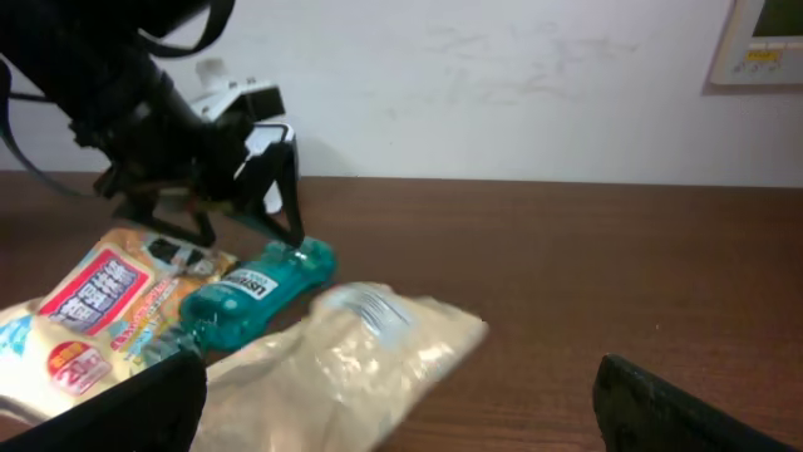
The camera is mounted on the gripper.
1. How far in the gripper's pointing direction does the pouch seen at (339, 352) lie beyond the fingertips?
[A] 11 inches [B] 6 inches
B
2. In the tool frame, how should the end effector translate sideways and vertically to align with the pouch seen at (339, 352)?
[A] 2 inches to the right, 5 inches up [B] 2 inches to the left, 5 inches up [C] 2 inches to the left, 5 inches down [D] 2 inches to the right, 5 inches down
C
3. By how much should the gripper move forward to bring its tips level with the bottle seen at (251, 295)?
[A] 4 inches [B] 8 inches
B
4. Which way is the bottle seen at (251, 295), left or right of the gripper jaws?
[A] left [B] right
A
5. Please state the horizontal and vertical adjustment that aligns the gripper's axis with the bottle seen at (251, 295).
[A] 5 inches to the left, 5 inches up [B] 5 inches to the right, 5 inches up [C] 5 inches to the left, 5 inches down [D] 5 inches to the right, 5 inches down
C
